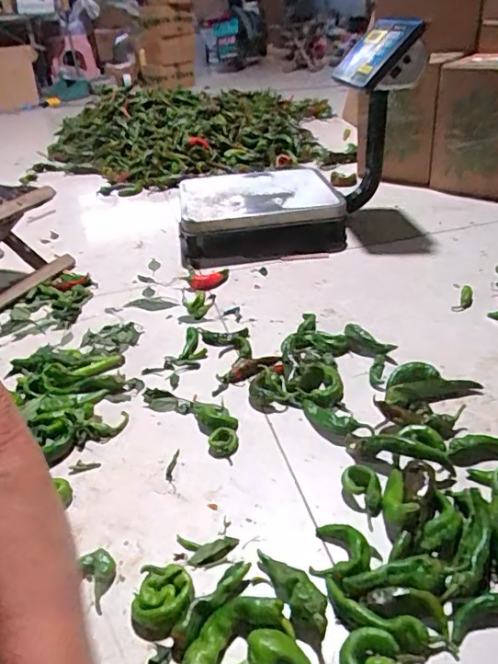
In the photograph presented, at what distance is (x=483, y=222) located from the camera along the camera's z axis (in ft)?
3.718

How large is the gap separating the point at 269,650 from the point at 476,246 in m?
0.859

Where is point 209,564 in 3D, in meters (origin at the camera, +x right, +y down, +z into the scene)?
(-0.038, 0.222, 0.497)

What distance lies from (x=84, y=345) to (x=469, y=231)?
80.4cm

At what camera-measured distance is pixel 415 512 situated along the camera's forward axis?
480mm

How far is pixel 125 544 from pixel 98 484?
9.9cm

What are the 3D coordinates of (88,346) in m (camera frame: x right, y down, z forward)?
(-0.258, 0.023, 0.834)

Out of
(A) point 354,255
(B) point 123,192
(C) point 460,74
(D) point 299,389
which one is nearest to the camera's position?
(D) point 299,389

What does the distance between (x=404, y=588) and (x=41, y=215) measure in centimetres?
128.1

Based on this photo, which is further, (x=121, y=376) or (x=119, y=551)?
(x=121, y=376)

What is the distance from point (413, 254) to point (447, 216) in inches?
9.05

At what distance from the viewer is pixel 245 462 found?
0.608m

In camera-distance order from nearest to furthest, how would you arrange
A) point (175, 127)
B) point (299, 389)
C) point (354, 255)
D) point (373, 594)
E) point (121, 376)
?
1. point (373, 594)
2. point (299, 389)
3. point (121, 376)
4. point (354, 255)
5. point (175, 127)

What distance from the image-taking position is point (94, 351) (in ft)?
2.698

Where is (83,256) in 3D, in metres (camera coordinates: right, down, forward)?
(-0.392, -0.179, 1.225)

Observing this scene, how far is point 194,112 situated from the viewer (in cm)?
185.6

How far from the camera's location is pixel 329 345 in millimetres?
768

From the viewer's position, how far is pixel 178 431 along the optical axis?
2.155 ft

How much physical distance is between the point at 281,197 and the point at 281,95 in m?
1.646

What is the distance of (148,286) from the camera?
1004 millimetres

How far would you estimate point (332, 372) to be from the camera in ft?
2.323

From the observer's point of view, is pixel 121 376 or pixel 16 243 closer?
pixel 121 376

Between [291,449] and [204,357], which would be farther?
[204,357]
